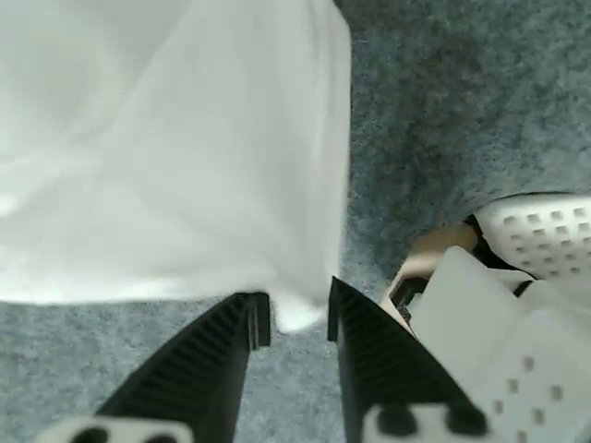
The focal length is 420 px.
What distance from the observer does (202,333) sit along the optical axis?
4.12 inches

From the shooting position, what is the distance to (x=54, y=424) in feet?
0.674

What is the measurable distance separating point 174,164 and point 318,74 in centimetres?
6.0

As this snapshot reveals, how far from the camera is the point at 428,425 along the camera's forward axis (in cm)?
7.1

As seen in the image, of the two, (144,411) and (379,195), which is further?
(379,195)

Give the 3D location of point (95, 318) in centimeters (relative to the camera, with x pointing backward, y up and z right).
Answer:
(-18.4, -4.2, -8.7)

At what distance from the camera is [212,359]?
0.314 ft

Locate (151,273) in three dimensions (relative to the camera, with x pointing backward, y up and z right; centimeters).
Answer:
(-16.0, -2.0, -5.4)

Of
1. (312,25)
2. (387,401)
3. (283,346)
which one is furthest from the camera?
(283,346)

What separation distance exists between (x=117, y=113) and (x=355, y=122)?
0.281ft

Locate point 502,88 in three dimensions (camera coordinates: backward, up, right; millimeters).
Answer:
(-160, 51, 80)

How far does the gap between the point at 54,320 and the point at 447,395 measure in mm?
168

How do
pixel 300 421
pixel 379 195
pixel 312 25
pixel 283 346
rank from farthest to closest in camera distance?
pixel 300 421
pixel 283 346
pixel 379 195
pixel 312 25

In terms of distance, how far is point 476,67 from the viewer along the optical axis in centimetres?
15.8

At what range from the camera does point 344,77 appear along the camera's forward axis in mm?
152

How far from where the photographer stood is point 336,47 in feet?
0.478

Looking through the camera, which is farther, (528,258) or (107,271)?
(528,258)

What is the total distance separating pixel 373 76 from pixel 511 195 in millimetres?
77

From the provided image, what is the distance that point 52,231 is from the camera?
5.98 inches

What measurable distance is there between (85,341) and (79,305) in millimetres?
20

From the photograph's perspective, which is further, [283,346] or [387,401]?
[283,346]

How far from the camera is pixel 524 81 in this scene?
159 millimetres

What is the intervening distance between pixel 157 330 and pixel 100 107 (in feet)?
0.333
